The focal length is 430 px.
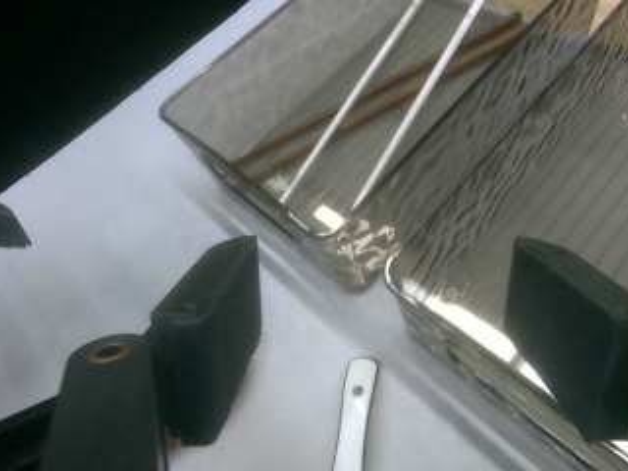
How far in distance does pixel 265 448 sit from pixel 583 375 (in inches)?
7.75

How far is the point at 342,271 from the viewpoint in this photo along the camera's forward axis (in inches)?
9.07

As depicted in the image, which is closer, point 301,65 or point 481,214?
point 481,214

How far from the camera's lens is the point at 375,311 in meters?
0.248

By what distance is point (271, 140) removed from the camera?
32.8 centimetres

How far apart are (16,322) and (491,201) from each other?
13.12 inches

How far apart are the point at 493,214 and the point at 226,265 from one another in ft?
0.683

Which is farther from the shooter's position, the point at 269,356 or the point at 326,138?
the point at 326,138

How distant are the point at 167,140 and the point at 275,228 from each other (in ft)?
0.530

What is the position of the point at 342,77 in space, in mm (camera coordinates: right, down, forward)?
(24, -131, 351)

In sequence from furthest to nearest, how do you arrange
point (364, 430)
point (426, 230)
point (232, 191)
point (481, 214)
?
point (232, 191) → point (481, 214) → point (364, 430) → point (426, 230)

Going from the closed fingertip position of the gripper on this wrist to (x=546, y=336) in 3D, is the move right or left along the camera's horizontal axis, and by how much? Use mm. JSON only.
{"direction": "right", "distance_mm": 28}

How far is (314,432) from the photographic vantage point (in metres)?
0.226

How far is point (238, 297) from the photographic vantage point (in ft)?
0.265

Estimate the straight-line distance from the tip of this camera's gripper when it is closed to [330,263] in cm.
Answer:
11.5

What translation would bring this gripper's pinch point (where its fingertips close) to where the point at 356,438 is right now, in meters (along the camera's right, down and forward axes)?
(0.004, 0.094, 0.097)

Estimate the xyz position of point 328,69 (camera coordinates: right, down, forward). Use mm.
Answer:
(13, -137, 351)

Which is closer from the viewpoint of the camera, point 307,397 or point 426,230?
point 426,230

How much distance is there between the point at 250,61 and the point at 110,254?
173 millimetres

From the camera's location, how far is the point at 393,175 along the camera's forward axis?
19.7 cm

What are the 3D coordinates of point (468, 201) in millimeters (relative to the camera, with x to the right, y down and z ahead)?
(75, -17, 203)

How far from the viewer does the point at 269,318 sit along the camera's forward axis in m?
0.265

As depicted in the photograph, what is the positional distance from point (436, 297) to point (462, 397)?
0.055 metres

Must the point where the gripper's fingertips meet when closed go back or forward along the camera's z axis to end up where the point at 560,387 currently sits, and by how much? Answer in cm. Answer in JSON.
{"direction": "back", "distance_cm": 3.6}

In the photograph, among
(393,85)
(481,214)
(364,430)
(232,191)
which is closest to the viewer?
(364,430)

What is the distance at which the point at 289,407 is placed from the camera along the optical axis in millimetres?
236

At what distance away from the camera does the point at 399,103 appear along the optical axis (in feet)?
1.027
